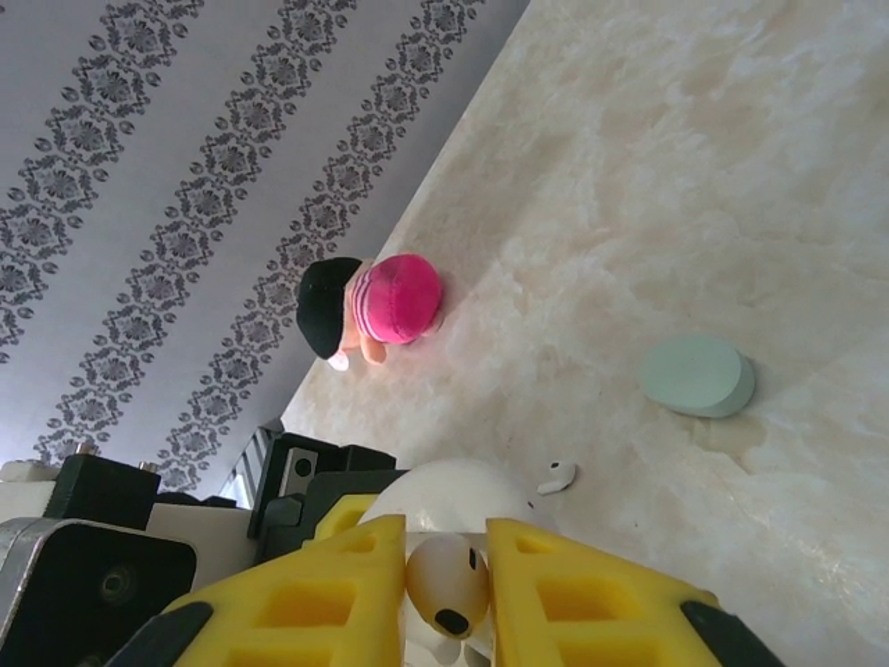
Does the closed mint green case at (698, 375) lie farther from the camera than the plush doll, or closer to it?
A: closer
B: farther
A
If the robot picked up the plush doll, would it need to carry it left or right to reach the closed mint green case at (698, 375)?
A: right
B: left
A
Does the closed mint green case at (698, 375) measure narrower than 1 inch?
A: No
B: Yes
A
